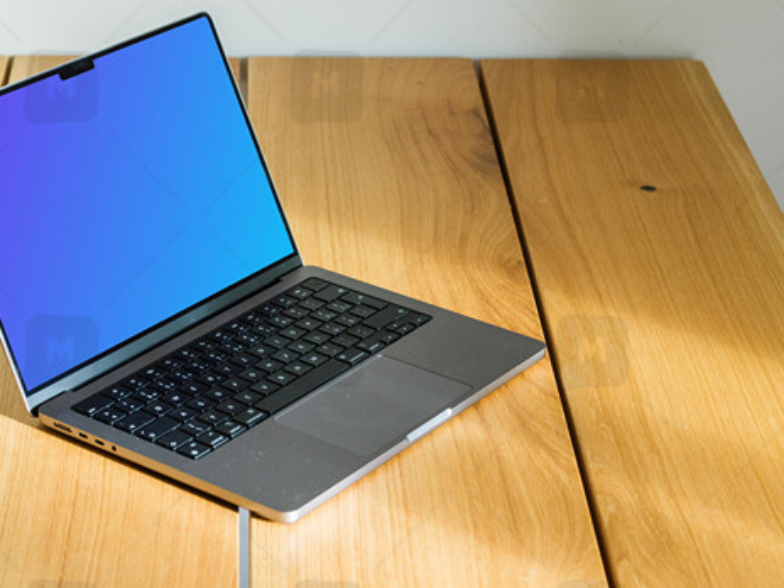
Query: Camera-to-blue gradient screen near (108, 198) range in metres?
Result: 1.74
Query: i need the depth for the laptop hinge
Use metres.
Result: 1.74
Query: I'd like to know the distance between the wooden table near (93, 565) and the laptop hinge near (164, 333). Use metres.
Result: 0.25
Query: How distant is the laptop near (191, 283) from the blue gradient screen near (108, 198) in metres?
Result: 0.09
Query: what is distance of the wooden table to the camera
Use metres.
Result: 1.53
